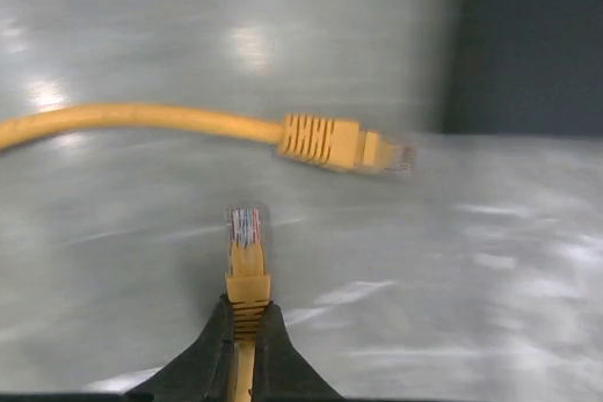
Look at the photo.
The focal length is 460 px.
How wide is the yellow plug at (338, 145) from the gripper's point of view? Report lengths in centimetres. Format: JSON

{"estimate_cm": 1.4}

